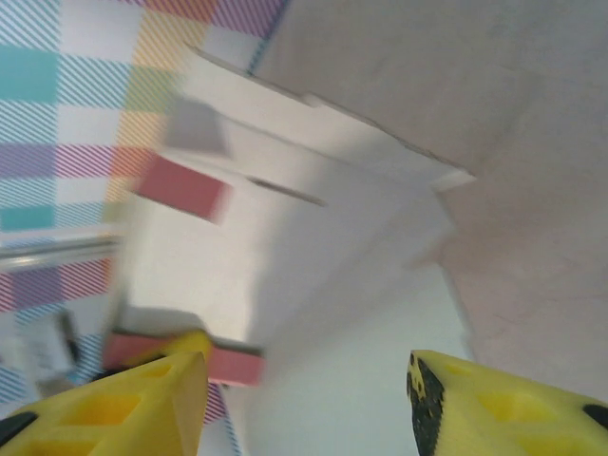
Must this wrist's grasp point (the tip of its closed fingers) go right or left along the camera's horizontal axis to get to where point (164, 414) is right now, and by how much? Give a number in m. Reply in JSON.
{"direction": "left", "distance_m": 0.026}

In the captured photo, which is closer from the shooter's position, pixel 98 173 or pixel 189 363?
pixel 189 363

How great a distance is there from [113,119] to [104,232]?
14.48 inches

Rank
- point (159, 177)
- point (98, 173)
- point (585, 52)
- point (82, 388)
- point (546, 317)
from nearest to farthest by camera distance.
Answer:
point (82, 388) < point (159, 177) < point (585, 52) < point (546, 317) < point (98, 173)

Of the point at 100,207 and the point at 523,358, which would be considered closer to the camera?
the point at 523,358

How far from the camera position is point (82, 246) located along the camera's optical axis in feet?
2.83

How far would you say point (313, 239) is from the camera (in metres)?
0.21

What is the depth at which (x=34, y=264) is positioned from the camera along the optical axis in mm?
813

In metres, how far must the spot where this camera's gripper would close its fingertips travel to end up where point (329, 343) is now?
0.15

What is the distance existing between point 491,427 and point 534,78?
1.002ft

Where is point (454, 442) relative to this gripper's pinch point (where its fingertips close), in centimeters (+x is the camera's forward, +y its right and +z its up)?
(-2.6, 2.6, -0.3)

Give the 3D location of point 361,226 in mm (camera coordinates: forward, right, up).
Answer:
(199, 33, 1)

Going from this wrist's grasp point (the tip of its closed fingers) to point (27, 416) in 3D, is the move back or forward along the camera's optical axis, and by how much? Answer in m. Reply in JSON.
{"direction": "back", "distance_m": 0.029}

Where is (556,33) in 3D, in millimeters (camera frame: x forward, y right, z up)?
(268, 186, 142)

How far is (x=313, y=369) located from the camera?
25.6 centimetres

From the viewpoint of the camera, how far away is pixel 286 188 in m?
0.18

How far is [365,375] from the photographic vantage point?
0.697ft

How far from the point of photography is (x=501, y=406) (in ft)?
0.23

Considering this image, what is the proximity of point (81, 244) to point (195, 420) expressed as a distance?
0.91 m

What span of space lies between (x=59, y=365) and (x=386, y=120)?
0.36 meters

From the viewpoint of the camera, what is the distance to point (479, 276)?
13.10 inches

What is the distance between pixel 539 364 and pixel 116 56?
0.60m

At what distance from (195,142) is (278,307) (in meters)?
0.15

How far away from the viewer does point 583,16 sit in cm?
25.5

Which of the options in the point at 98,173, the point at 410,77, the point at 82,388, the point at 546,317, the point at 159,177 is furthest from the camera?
the point at 98,173

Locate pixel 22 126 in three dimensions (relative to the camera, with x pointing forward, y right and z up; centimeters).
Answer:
(54.2, -40.7, 15.0)

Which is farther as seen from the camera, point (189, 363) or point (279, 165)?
point (279, 165)
